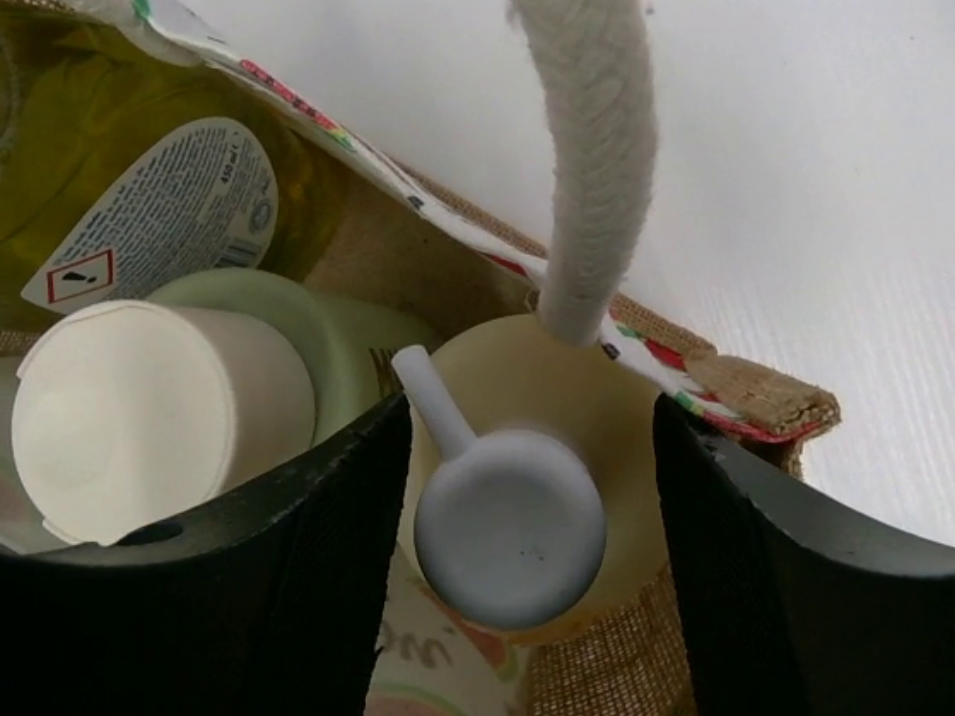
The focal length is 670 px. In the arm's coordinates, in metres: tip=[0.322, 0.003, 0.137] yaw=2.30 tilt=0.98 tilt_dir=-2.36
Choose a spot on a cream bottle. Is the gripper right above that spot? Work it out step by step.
Cream bottle: at (515, 393)
Where the gripper would land: (533, 403)
Offset right in the picture ≈ -0.005 m
Offset up in the picture ≈ 0.002 m
Picture right, in the arm's axes = (cos(yaw), sin(yaw)) = (cos(2.30), sin(2.30)) = (-0.666, 0.746)
Picture up, in the arm's axes = (-sin(yaw), cos(yaw)) = (-0.746, -0.666)
Move = offset right × picture right + offset up × picture up = -0.005 × (-0.666, 0.746) + 0.002 × (-0.746, -0.666) = (0.002, -0.005) m
New position = tip + move = (0.322, 0.003) + (0.002, -0.005) = (0.324, -0.002) m
Distance to move = √(0.002² + (-0.005)²) = 0.005 m
Lined up (within 0.02 m)? 0.005 < 0.02, so yes
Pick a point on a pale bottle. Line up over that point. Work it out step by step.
Pale bottle: at (156, 412)
Where the gripper would land: (533, 403)
Offset right in the picture ≈ -0.069 m
Offset up in the picture ≈ -0.001 m
Picture right, in the arm's axes = (cos(yaw), sin(yaw)) = (cos(2.30), sin(2.30)) = (-0.666, 0.746)
Picture up, in the arm's axes = (-sin(yaw), cos(yaw)) = (-0.746, -0.666)
Move = offset right × picture right + offset up × picture up = -0.069 × (-0.666, 0.746) + (-0.001) × (-0.746, -0.666) = (0.047, -0.051) m
New position = tip + move = (0.322, 0.003) + (0.047, -0.051) = (0.369, -0.048) m
Distance to move = √(0.047² + (-0.051)²) = 0.069 m
Lined up to begin with (within 0.02 m)? 0.069 ≥ 0.02, so no
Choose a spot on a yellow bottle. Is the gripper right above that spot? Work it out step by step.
Yellow bottle: at (69, 122)
Where the gripper would land: (533, 403)
Offset right in the picture ≈ -0.098 m
Offset up in the picture ≈ 0.060 m
Picture right, in the arm's axes = (cos(yaw), sin(yaw)) = (cos(2.30), sin(2.30)) = (-0.666, 0.746)
Picture up, in the arm's axes = (-sin(yaw), cos(yaw)) = (-0.746, -0.666)
Move = offset right × picture right + offset up × picture up = -0.098 × (-0.666, 0.746) + 0.060 × (-0.746, -0.666) = (0.021, -0.113) m
New position = tip + move = (0.322, 0.003) + (0.021, -0.113) = (0.343, -0.110) m
Distance to move = √(0.021² + (-0.113)²) = 0.115 m
Lined up (within 0.02 m)? 0.115 ≥ 0.02, so no
